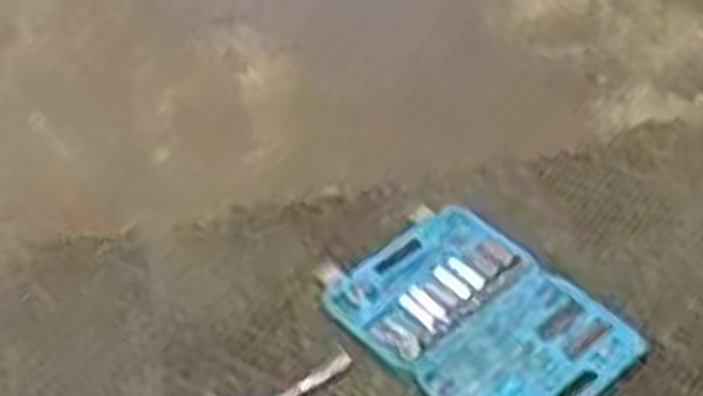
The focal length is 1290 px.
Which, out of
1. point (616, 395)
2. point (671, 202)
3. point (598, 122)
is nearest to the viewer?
point (616, 395)

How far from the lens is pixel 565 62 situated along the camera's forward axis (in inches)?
84.08

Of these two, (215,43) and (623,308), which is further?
(215,43)

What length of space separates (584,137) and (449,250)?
11.72 inches

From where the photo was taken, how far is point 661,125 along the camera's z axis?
1.984 m

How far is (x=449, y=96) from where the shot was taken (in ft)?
6.708

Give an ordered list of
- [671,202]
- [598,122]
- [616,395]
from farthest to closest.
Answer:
1. [598,122]
2. [671,202]
3. [616,395]

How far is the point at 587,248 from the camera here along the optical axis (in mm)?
1838

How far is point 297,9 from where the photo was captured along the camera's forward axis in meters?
2.469

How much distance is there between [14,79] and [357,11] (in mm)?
648

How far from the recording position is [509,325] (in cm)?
176.6

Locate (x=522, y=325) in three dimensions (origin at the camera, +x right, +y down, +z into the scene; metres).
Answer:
(0.235, 0.174, 1.760)

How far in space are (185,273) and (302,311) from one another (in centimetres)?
20.2

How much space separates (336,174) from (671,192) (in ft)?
1.800

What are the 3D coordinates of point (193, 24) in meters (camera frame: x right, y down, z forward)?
(-0.283, -0.312, 2.343)

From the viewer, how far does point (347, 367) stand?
175.9 centimetres

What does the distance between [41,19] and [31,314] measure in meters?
0.636

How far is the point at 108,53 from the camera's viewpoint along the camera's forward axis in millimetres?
2272

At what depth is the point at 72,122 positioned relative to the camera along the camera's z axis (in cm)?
215.3

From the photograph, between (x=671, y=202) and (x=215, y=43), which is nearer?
(x=671, y=202)

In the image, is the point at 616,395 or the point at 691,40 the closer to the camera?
the point at 616,395

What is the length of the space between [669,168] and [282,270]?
1.971 ft

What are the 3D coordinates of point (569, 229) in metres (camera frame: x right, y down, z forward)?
(0.314, 0.046, 1.848)
